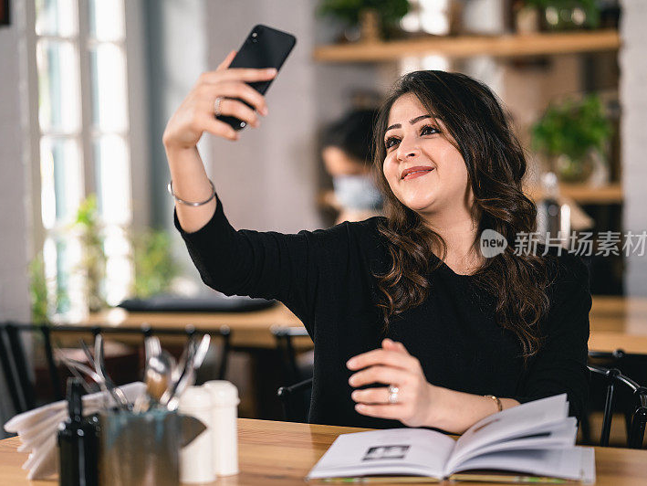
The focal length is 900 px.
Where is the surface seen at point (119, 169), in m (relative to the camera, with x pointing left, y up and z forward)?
(0.88, 0.32, 3.87)

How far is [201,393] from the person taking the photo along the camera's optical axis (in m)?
1.11

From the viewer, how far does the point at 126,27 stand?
3.88m

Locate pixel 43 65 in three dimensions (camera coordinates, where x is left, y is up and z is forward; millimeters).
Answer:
(1089, 690, 3501)

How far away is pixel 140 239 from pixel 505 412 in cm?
274

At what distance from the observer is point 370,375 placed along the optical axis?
3.87 ft

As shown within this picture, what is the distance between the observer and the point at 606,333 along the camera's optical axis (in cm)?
235

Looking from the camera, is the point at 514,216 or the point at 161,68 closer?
the point at 514,216

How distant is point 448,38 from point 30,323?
7.05 ft

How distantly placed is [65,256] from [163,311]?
0.81 meters

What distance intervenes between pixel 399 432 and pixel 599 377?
22.5 inches

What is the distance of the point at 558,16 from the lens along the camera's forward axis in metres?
3.59

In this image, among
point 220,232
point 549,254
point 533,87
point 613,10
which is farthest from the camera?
point 533,87

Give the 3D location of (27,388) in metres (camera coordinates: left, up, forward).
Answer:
(0.81, -0.40, 2.47)

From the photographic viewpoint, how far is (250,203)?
3894 millimetres

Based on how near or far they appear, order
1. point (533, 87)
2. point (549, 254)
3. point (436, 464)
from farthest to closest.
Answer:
point (533, 87) → point (549, 254) → point (436, 464)

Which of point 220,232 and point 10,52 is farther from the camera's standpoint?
point 10,52

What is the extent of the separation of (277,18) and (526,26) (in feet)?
3.51

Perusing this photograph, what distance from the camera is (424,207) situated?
1.64m

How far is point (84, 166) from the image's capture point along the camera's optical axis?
3.68 metres

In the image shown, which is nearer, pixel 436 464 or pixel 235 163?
pixel 436 464

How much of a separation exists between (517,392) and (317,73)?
2673 millimetres

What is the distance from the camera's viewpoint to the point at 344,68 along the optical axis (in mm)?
4302
